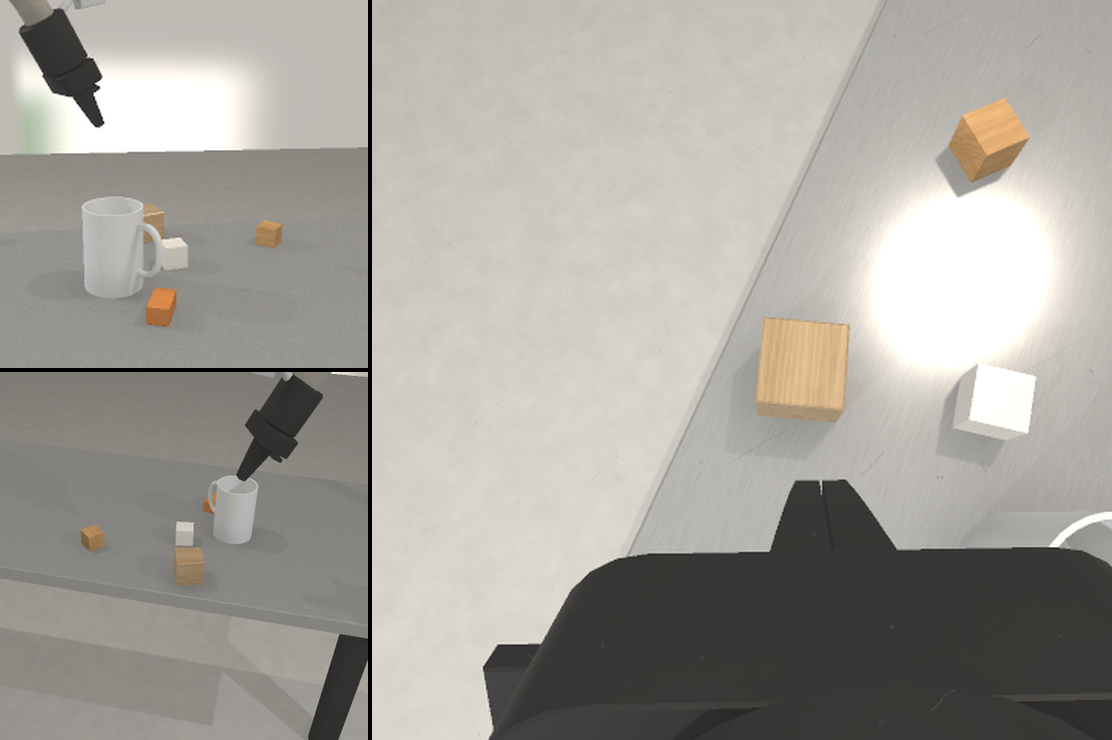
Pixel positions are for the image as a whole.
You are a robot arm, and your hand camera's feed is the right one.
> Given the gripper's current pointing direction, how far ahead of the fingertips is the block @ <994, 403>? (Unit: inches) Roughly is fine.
7
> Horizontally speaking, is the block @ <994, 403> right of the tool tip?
yes
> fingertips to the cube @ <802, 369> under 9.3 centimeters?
no
